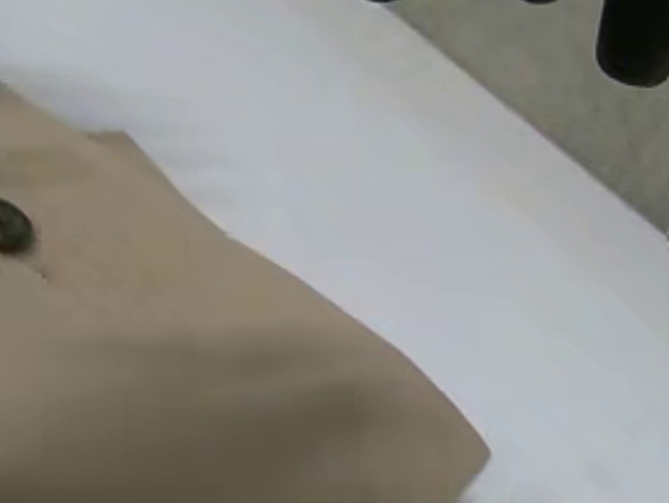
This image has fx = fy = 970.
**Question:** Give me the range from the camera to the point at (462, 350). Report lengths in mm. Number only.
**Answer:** 397

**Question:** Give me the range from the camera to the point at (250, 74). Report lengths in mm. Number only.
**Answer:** 543

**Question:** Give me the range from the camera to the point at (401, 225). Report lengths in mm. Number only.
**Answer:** 473

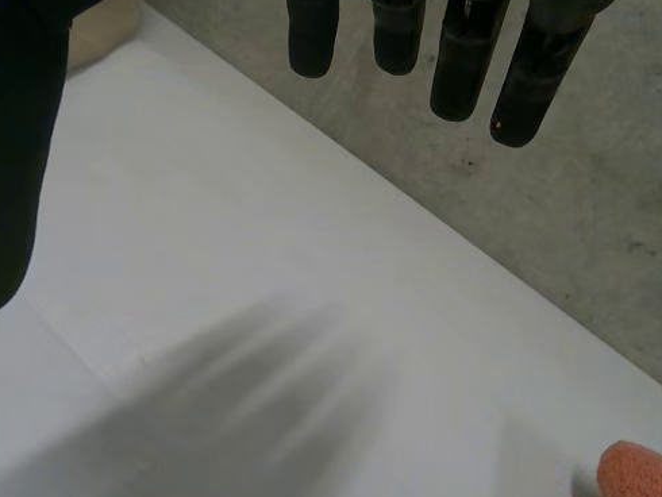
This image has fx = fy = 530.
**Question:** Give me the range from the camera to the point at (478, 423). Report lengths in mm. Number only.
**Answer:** 337

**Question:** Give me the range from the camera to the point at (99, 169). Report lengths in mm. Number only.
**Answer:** 335

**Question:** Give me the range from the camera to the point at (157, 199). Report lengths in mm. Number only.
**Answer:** 345

